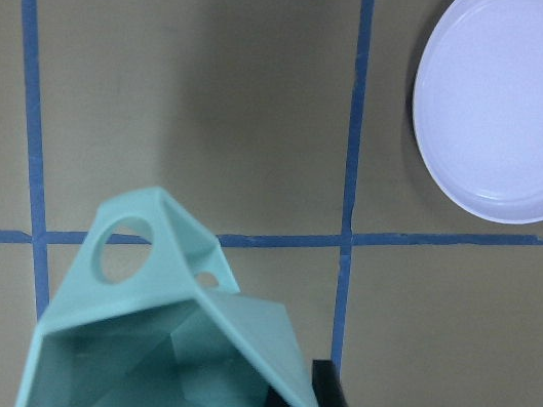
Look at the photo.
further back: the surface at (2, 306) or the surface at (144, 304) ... surface at (2, 306)
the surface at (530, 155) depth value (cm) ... 41
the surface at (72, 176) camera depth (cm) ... 35
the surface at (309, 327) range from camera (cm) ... 41
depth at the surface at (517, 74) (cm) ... 39
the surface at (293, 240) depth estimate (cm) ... 39
